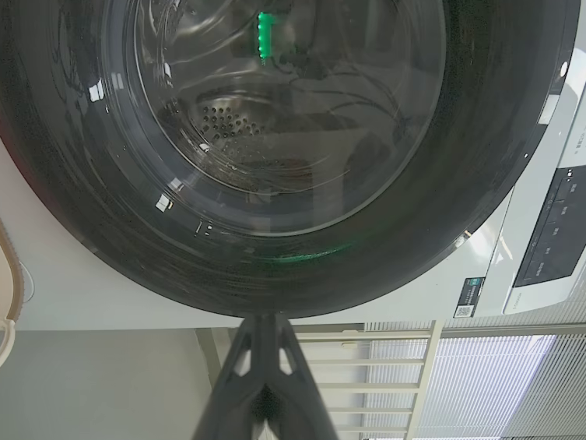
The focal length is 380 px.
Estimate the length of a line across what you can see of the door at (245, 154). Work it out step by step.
True size ≈ 46.2 cm
Edges: (10, 154), (531, 154)
Size in the image = 531 - 10 = 521 px
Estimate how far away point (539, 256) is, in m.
0.439
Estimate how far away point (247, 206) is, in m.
0.423
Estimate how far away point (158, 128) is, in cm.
39.5
